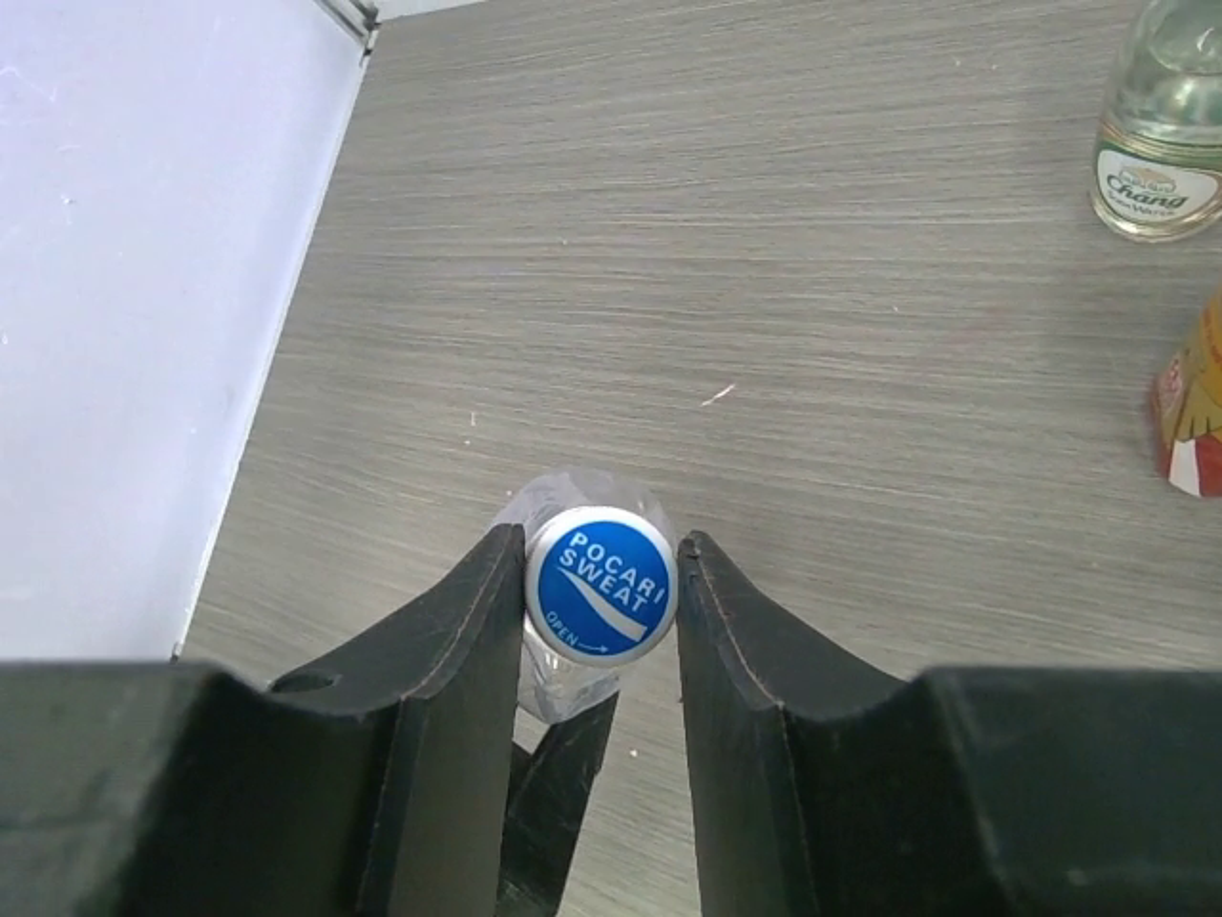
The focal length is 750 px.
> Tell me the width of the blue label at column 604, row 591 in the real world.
0.024 metres
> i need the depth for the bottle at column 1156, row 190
0.323 metres
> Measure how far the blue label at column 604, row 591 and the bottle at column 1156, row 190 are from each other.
0.335 metres
